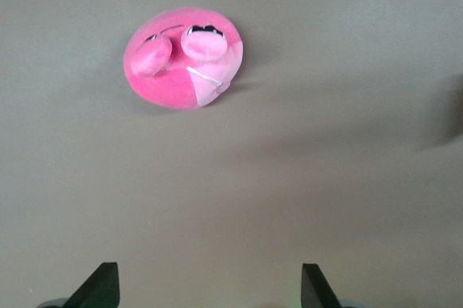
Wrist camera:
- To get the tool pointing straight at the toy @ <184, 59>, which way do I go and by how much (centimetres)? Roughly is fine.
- 5 cm left and 18 cm up should do it.
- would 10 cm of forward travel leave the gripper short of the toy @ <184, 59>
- yes
